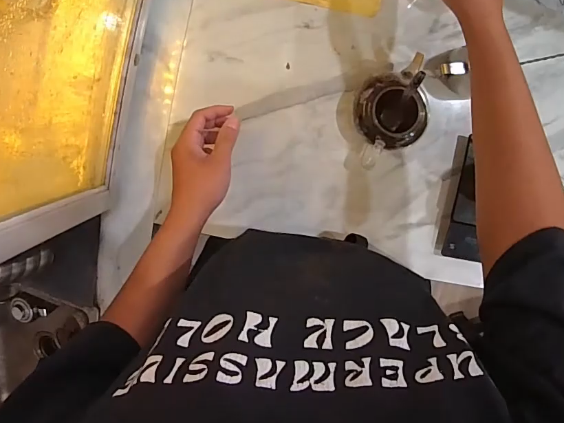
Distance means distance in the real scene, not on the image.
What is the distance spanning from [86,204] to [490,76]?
0.479 metres

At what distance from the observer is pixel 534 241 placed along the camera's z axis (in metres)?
0.315

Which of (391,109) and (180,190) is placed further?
(391,109)

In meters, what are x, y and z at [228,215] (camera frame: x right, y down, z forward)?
(-0.080, 0.007, 0.627)

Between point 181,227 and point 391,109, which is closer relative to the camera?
point 181,227

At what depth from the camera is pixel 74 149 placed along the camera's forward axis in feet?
1.484

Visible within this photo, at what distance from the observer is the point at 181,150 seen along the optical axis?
0.476m

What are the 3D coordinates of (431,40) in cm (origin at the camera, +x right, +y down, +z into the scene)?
(22.3, -24.8, 56.0)

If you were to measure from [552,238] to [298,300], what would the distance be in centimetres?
22.3

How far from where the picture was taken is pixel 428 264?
0.618 metres

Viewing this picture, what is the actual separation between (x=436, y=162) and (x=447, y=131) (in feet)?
0.163

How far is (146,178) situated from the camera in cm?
60.8

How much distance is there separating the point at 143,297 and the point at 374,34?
462mm

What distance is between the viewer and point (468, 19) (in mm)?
339

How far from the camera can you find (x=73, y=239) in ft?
2.014

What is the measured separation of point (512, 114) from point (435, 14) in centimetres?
30.9

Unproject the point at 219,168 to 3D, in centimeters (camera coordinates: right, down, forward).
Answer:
(-7.0, -4.9, 47.4)

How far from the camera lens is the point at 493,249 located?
35.1cm

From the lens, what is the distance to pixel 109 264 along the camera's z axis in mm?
635

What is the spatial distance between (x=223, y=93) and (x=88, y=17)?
23.3 cm

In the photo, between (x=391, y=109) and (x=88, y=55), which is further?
(x=391, y=109)
